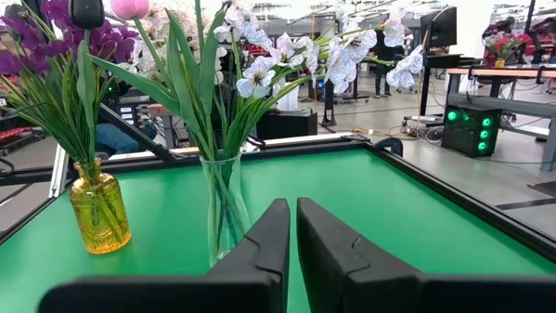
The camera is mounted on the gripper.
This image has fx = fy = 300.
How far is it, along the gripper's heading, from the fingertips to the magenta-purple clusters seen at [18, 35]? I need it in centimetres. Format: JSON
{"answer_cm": 27.9}
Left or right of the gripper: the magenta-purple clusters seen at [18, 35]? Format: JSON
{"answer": "left"}
